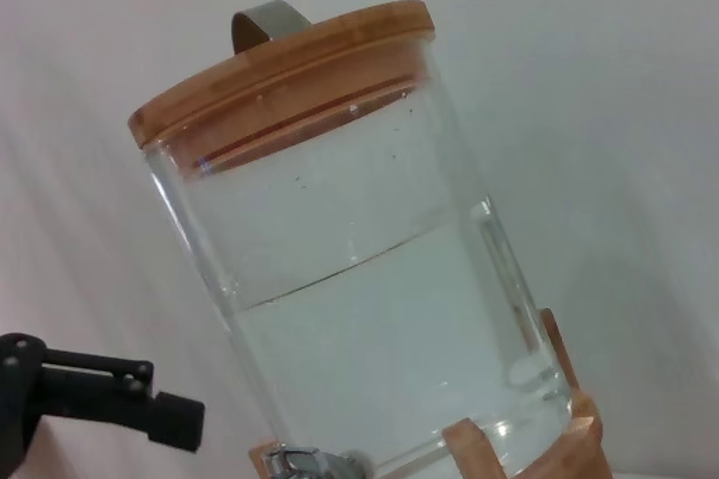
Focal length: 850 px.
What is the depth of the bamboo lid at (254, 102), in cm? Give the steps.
True size ≈ 14.8 cm
Opposite edges: (140, 147), (433, 34)
Size in pixels = √((433 - 140)² + (147 - 34)²) = 314 px
Depth = focal length × true size / size in pixels = 850 × 14.8 / 314 = 40.1 cm
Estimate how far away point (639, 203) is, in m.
0.516
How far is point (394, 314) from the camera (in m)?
0.394
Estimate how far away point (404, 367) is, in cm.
39.8
